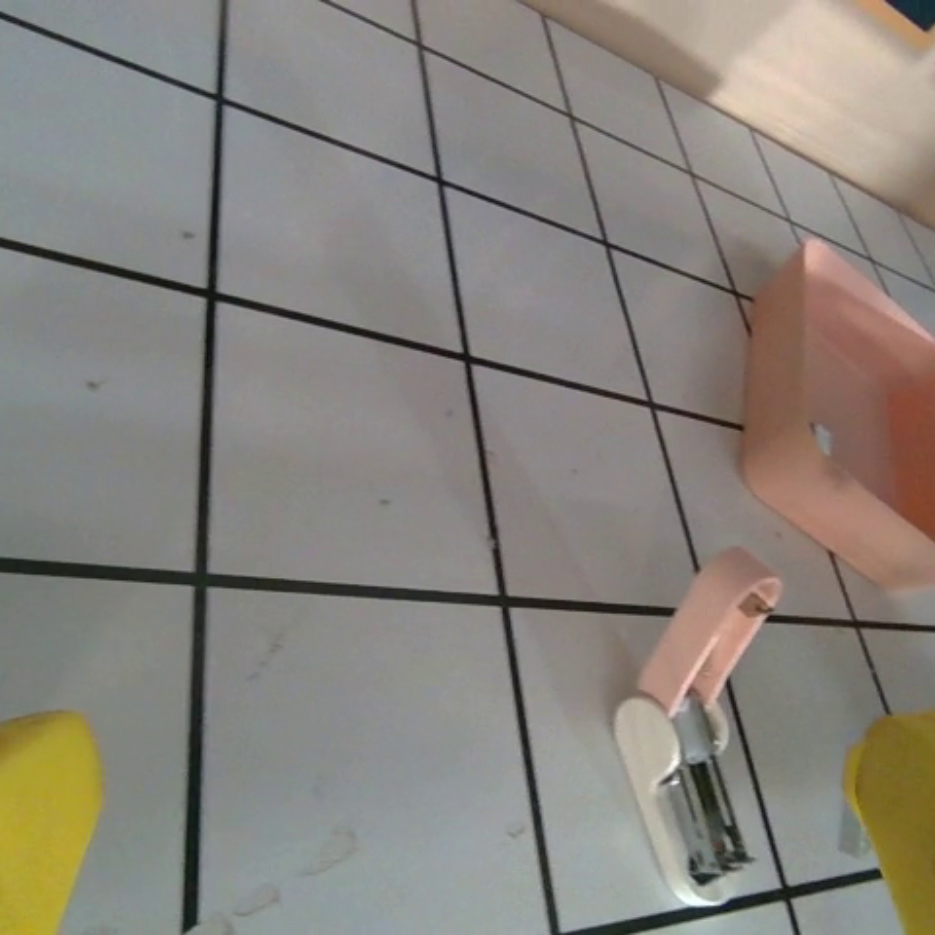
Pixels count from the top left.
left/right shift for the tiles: left 4 centimetres
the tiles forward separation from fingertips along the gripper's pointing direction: 16 centimetres
